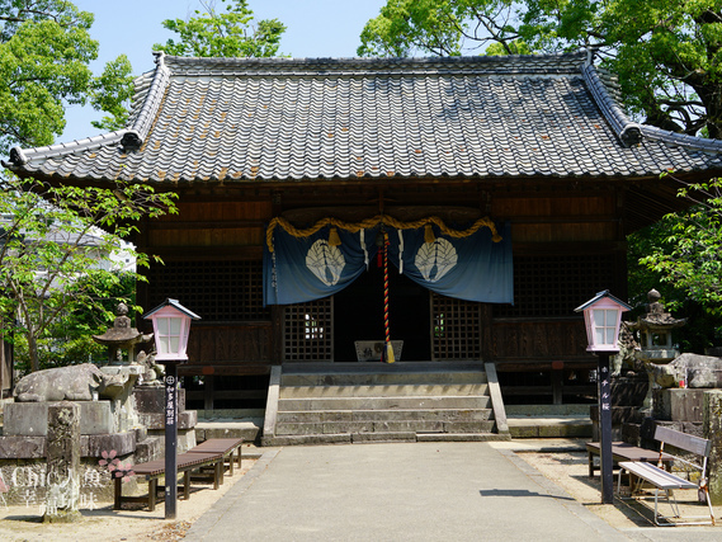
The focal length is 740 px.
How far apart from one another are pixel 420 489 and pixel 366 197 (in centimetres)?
760

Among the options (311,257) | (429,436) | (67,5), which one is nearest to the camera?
(429,436)

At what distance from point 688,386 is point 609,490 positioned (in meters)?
2.25

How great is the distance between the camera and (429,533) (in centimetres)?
687

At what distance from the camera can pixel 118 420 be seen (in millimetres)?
9300

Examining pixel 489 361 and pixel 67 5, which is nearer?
pixel 489 361

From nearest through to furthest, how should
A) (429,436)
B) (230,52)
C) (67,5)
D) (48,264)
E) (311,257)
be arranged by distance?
1. (48,264)
2. (429,436)
3. (311,257)
4. (67,5)
5. (230,52)

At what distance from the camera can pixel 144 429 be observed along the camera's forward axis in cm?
992

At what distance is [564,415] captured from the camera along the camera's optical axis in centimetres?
1446

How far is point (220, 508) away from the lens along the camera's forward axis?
26.5 feet

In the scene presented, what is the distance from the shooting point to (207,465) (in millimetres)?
9887

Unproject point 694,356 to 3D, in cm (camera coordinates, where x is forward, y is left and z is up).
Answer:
(998, -450, -115)

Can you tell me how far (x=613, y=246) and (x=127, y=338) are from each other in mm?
9643

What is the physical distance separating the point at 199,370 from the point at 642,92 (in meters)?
12.7

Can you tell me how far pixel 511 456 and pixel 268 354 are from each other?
561 centimetres

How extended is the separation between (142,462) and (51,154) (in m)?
7.52

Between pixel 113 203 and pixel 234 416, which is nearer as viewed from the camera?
pixel 113 203

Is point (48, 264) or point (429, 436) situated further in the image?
point (429, 436)

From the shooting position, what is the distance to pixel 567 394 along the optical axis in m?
16.6

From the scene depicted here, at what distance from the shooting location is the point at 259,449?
1250cm

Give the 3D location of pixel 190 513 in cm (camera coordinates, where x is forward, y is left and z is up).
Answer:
(804, 184, -262)

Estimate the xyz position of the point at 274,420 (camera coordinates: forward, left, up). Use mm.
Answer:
(13158, 1527, -2650)

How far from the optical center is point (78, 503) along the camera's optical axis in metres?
7.79
